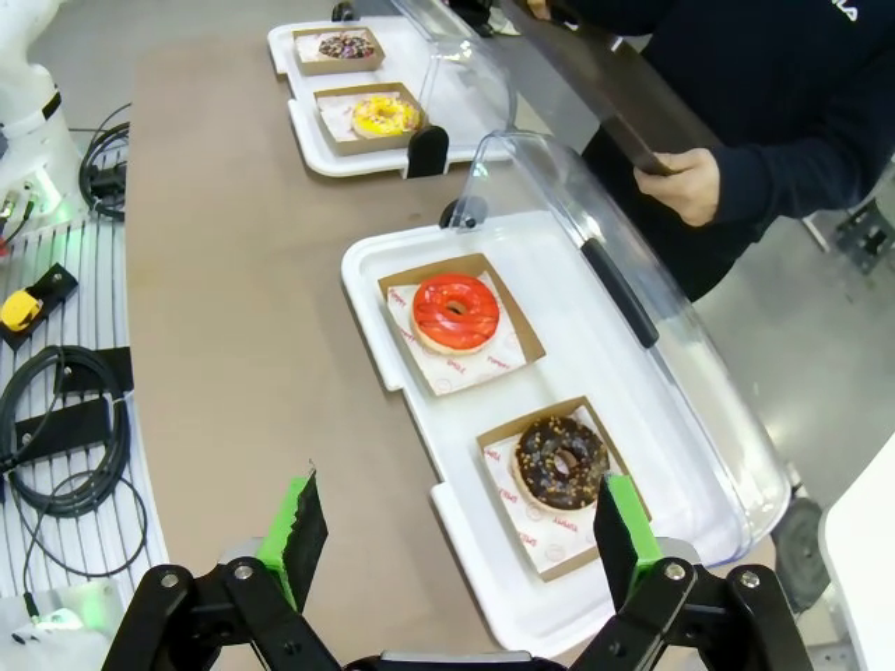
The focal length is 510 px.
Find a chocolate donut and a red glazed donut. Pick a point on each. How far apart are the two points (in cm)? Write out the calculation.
Chocolate donut: pixel (561, 460), depth ≈ 45.3 cm
Red glazed donut: pixel (455, 308), depth ≈ 51.2 cm
Gap across the image ≈ 17.5 cm
Depth gap = 51.2 − 45.3 = 5.9 cm
Total distance = √(gap across the image² + depth gap²) = √(17.5² + 5.9²) = 18.5 cm
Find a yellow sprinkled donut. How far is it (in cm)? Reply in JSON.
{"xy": [383, 115], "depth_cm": 66.2}
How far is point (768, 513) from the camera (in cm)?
31.8
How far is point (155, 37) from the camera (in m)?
2.210
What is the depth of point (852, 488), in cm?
57.2
